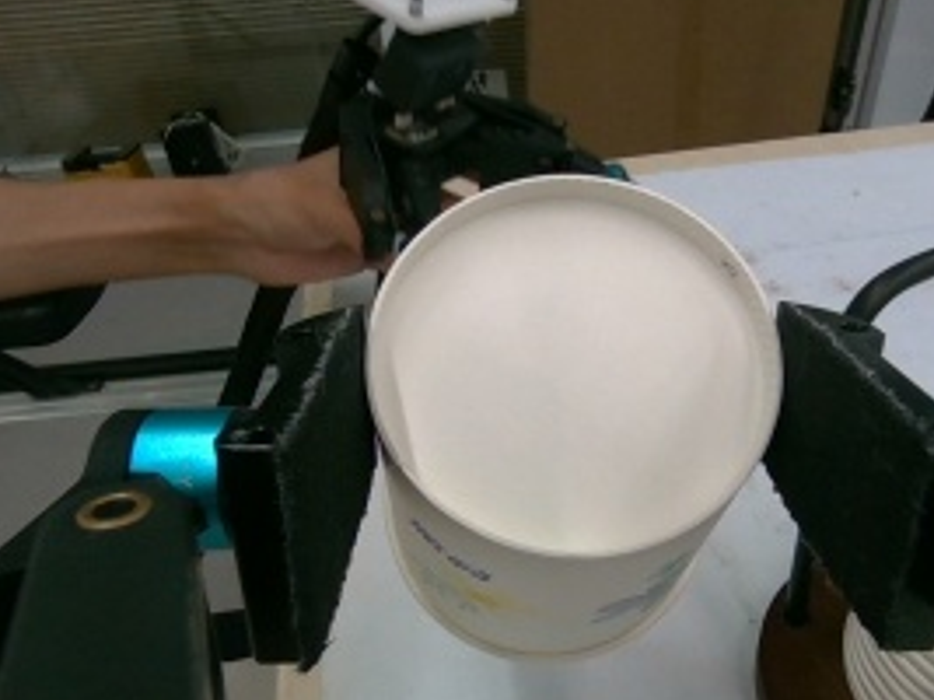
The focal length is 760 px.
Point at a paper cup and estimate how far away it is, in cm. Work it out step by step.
Location: (575, 379)
Endpoints: (384, 443), (778, 382)
Apparent size = √((778 − 384)² + (443 − 382)²) = 399 px
Physical size ≈ 5.3 cm
Distance from the camera = focal length × physical size ÷ apparent size = 760 × 5.3 ÷ 399 = 10.1 cm
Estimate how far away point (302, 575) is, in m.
0.079
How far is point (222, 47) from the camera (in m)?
1.848
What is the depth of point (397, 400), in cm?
10.3
